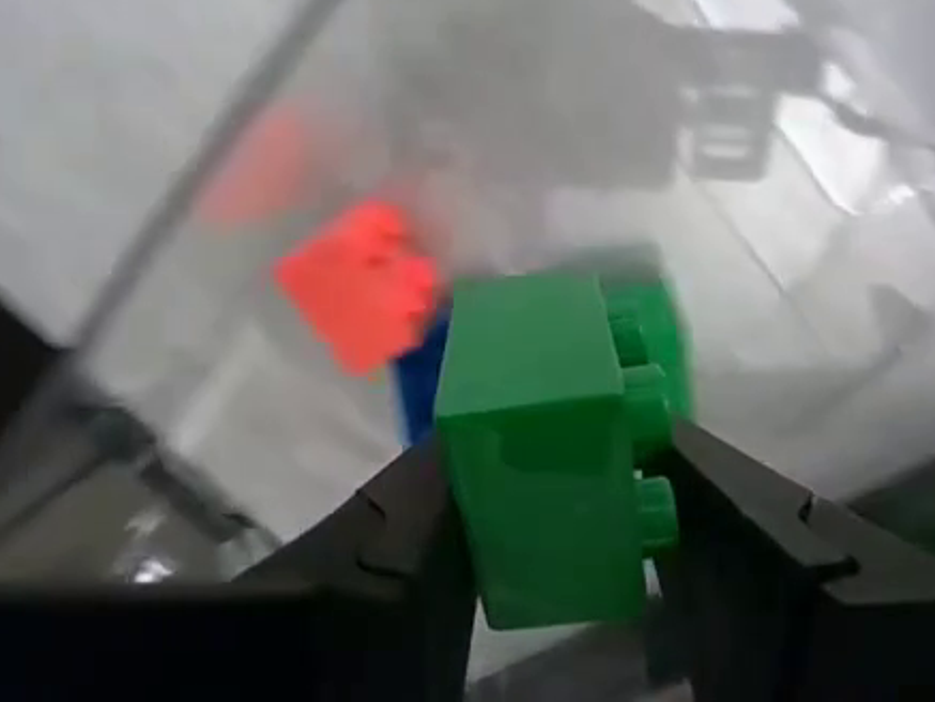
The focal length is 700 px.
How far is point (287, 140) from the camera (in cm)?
17.6
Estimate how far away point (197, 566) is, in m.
0.235
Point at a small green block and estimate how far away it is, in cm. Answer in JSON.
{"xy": [557, 441], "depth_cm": 7.6}
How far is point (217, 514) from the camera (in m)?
0.231
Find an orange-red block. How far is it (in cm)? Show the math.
Location: (356, 283)
Edges: (324, 225), (413, 345)
Size in the image = sqrt((413 - 324)^2 + (345 - 225)^2) = 149 px
Physical size ≈ 3.4 cm
Distance = focal length * physical size / size in the image = 700 * 3.4 / 149 = 16.0 cm
